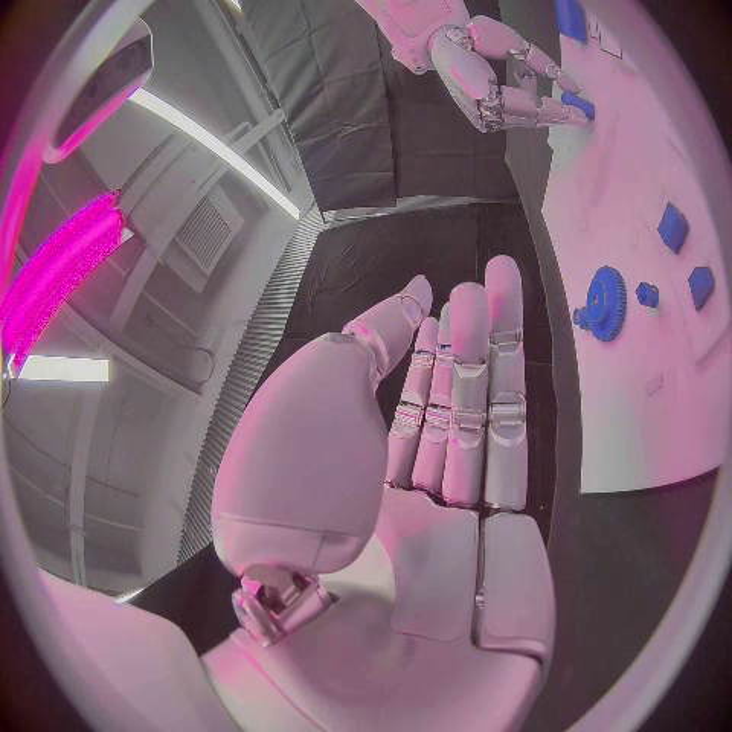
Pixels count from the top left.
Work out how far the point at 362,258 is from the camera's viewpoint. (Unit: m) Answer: 1.082 m
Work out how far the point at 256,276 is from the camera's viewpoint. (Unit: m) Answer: 1.459 m
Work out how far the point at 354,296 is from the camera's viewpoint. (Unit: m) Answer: 0.989 m
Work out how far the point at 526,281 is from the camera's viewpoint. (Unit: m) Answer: 0.711 m
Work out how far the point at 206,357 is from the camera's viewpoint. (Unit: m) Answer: 1.279 m
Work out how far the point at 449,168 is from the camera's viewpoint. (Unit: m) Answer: 0.901 m
